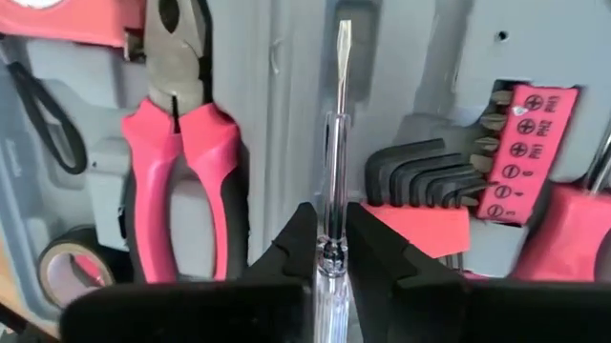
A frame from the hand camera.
depth from camera for the spot at (346, 111)

Somewhere near 4.3 inches.

How far into the scene is the pink bit holder at (520, 148), counting from the camera?

Estimated at 3.9 inches.

How far off is the spot at (32, 85) from whoever took this picture?

It's 5.1 inches away.

Which is nearer to the camera, would you say: the spot at (60, 302) or the spot at (412, 153)?

That would be the spot at (412, 153).

which one is more distant the spot at (29, 151) or the spot at (605, 157)

The spot at (29, 151) is farther.

Find the depth of the spot at (21, 149).

Roughly 5.6 inches from the viewpoint.

